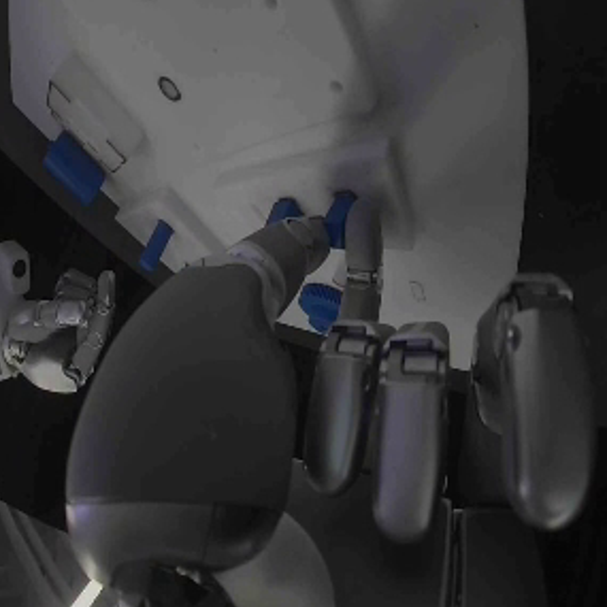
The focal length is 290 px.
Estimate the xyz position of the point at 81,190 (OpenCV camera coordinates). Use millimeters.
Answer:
(-210, -86, 223)

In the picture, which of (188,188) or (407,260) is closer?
(407,260)

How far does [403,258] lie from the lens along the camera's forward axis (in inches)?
6.33

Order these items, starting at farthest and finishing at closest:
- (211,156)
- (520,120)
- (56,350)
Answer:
(56,350) > (211,156) > (520,120)

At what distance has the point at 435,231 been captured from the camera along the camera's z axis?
13.1 centimetres

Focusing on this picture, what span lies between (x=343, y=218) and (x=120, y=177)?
0.234 m

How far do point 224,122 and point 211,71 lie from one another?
0.023 metres

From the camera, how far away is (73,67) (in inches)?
4.81

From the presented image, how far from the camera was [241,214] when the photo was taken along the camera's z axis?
18.1 centimetres

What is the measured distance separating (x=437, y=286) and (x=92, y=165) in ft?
1.000

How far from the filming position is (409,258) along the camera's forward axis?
15.7 centimetres

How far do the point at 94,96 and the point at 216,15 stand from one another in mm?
118

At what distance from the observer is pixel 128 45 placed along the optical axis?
0.101 m

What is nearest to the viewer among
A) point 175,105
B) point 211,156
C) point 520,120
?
point 520,120

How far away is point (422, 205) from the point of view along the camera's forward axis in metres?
0.123

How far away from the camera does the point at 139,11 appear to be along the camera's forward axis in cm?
8.4

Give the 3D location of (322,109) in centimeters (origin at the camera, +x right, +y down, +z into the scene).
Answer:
(0.7, -5.6, 9.7)

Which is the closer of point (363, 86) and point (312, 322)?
point (363, 86)

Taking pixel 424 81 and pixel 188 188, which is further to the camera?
pixel 188 188

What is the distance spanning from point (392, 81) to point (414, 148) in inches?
0.95

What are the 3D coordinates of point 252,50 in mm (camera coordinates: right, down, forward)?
(-18, -71, 87)

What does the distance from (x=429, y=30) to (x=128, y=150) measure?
17.8cm

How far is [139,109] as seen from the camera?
0.146m
